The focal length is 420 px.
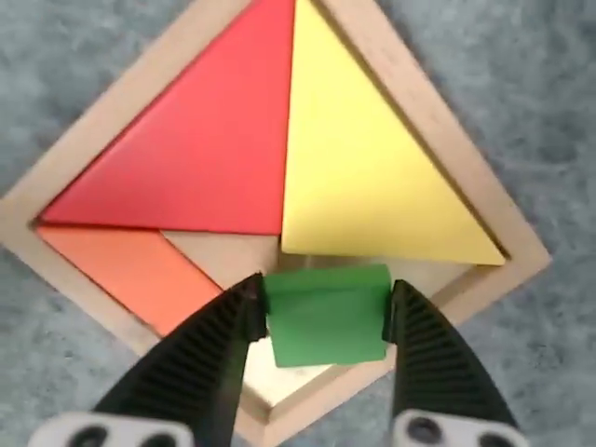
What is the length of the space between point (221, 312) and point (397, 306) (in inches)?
1.78

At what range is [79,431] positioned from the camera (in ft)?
0.228

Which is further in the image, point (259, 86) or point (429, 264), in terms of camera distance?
point (429, 264)

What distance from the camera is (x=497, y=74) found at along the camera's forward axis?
11.8cm

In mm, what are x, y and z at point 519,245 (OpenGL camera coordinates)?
(68, -8, -128)

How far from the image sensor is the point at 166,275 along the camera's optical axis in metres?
0.127

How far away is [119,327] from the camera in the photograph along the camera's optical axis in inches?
5.27

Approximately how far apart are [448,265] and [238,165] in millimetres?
73

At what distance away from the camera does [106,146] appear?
11.8 cm

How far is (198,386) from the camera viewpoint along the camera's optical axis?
0.280 ft

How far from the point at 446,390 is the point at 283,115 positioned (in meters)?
0.074

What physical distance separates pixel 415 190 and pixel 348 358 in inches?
2.12

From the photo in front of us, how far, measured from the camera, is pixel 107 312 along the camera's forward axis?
132 mm

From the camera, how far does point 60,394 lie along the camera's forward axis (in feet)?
0.509

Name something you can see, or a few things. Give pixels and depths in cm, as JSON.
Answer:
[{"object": "red triangle", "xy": [195, 148], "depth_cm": 11.5}, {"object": "wooden tray", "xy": [426, 122], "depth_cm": 11.4}, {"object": "green square", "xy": [326, 322], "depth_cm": 12.0}, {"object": "yellow triangle", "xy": [363, 176], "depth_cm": 11.8}]

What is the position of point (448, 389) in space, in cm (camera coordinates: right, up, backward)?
(3.0, -3.4, -8.3)

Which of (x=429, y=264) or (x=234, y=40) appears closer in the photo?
(x=234, y=40)

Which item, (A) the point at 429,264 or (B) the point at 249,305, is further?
(A) the point at 429,264
